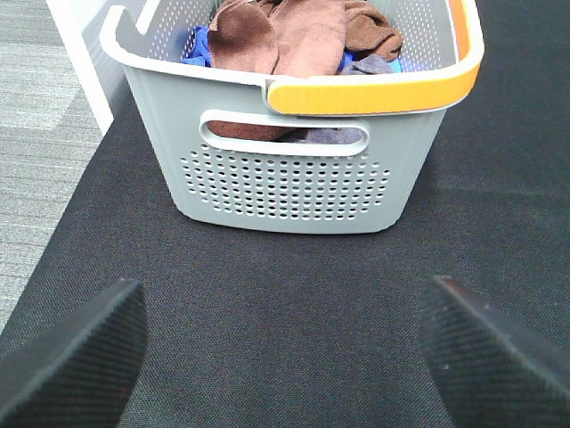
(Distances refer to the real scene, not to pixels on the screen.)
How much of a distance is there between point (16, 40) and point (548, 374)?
7.609 ft

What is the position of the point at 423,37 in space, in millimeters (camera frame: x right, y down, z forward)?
(142, -159, 447)

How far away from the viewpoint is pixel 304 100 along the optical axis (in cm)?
27.7

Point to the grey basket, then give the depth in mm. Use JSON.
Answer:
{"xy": [285, 191], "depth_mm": 370}

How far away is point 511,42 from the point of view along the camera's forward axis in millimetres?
631

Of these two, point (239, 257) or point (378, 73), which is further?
point (378, 73)

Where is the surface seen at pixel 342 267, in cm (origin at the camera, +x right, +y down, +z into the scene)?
(5.4, 6.7, 40.4)

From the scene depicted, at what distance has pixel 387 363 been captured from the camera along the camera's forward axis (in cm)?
35.0

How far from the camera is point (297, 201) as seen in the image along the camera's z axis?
0.38 metres

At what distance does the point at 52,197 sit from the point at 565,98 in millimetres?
1368

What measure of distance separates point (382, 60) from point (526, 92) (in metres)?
0.20

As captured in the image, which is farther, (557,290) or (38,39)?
(38,39)

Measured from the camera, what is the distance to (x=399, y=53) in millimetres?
533

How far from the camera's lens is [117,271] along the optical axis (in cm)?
40.0

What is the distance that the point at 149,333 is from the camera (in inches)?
14.32

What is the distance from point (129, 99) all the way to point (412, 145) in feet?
1.23

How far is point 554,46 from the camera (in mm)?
624
